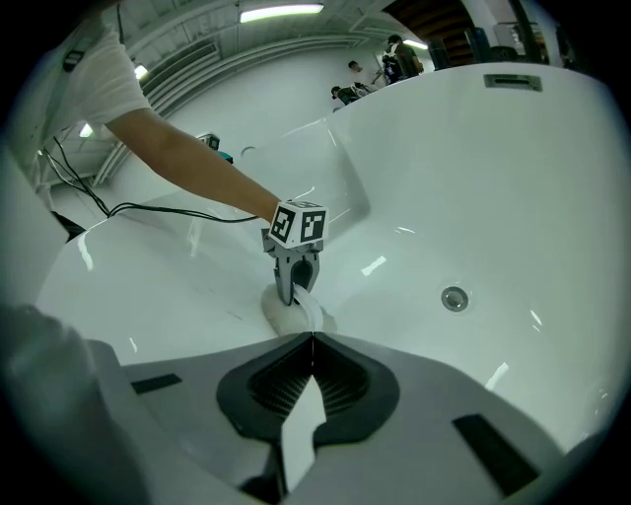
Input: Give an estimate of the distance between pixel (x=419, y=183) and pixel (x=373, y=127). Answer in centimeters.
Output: Just about 25 cm.
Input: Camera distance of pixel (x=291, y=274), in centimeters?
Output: Roughly 28 cm.
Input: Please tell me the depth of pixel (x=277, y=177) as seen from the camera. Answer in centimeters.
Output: 61 cm from the camera.
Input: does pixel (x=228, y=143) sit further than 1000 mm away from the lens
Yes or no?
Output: yes
